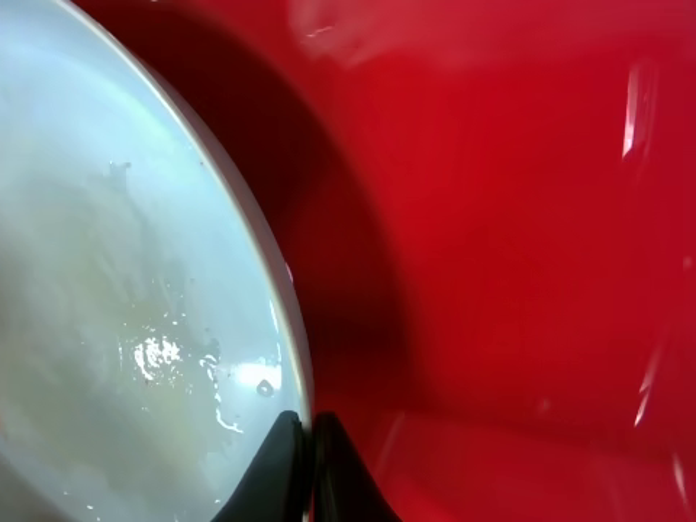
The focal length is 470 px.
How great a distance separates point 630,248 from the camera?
3.23 inches

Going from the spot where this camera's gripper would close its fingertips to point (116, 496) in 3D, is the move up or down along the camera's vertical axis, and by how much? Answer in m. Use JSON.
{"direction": "down", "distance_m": 0.039}

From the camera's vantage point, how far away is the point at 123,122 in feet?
0.327

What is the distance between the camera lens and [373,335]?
0.100 metres

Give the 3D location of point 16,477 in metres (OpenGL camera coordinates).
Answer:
(-0.114, -0.075, -0.151)

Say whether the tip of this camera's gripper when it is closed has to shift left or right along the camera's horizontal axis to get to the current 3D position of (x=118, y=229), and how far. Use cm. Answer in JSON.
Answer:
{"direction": "left", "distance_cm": 4.7}

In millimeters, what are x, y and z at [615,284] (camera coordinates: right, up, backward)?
(46, -4, -85)

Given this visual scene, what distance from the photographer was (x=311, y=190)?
0.318ft

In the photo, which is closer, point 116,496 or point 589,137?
point 589,137

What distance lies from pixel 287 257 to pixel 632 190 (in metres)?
0.064

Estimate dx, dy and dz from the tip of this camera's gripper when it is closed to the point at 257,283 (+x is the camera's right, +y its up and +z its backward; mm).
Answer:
(-11, 30, -6)

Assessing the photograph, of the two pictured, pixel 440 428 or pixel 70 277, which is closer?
pixel 440 428

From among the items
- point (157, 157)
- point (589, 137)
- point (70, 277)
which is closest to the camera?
point (589, 137)

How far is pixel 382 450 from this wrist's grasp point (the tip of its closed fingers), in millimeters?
23

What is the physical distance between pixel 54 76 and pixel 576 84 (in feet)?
0.353

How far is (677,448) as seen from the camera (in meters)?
0.089

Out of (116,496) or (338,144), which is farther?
(116,496)

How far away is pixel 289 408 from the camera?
0.106 meters

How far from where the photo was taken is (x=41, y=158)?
0.112m

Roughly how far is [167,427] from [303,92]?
0.316ft

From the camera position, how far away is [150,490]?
13.5 centimetres

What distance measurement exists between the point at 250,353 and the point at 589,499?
0.250 feet

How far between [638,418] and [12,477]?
0.185 m

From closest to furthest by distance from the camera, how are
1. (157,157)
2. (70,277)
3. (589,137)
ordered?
1. (589,137)
2. (157,157)
3. (70,277)

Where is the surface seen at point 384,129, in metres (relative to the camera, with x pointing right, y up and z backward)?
(0.007, 0.025, -0.089)

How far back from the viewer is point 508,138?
0.083 meters
